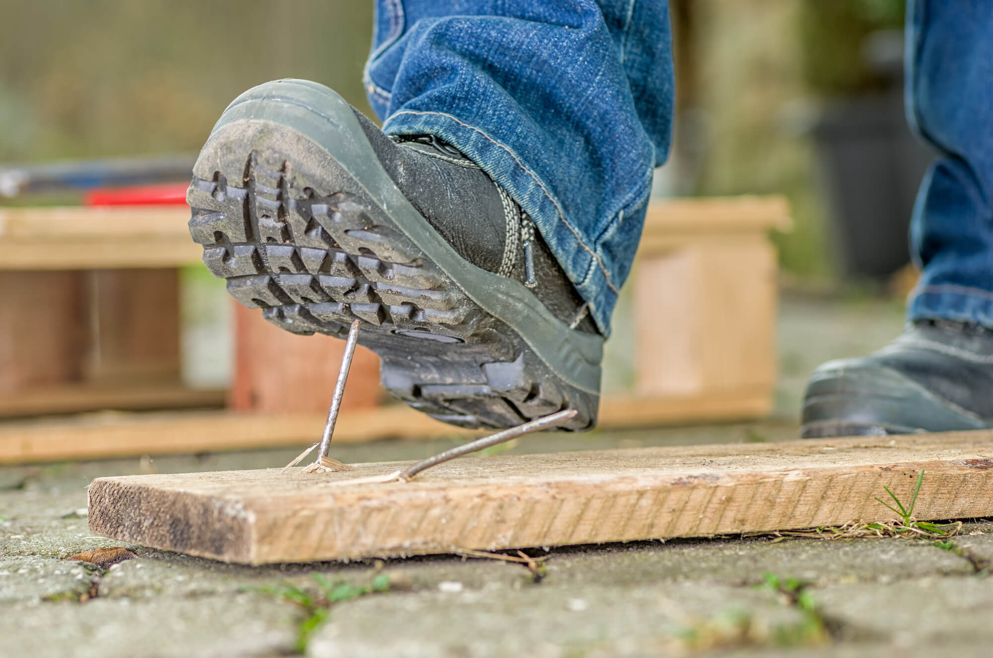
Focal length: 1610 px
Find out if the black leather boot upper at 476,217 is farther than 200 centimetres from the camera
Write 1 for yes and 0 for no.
0
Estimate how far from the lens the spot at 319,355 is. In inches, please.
49.4 inches
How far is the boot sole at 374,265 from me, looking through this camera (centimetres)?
79.0 centimetres
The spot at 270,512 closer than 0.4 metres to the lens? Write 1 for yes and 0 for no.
0
